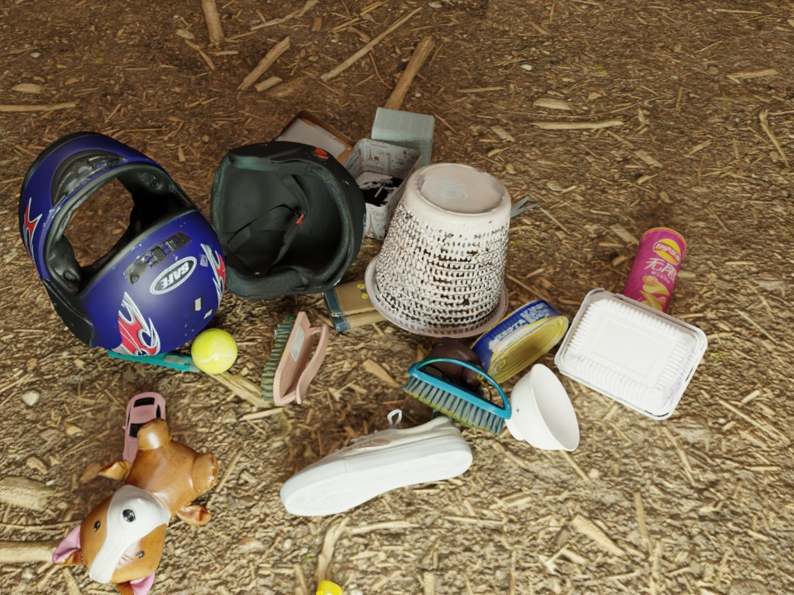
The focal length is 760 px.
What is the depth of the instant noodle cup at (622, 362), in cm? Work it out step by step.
Edges: (573, 319), (692, 377)
True size ≈ 18.1 cm
Size in the image = √((692 - 573)² + (377 - 319)²) = 132 px
Distance = focal length · true size / size in the image = 760 · 18.1 / 132 = 104.2 cm
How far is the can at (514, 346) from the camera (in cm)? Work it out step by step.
Edges: (483, 368), (560, 312)
True size ≈ 13.5 cm
Size in the image = √((560 - 483)² + (368 - 312)²) = 95 px
Distance = focal length · true size / size in the image = 760 · 13.5 / 95 = 108.0 cm
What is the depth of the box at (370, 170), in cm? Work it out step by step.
Edges: (275, 138), (433, 138)
True size ≈ 28.0 cm
Size in the image = 433 - 275 = 158 px
Distance = focal length · true size / size in the image = 760 · 28.0 / 158 = 134.7 cm
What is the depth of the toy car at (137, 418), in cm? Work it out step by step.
Edges: (140, 393), (132, 461)
True size ≈ 9.3 cm
Size in the image = √((140 - 132)² + (461 - 393)²) = 68 px
Distance = focal length · true size / size in the image = 760 · 9.3 / 68 = 103.9 cm
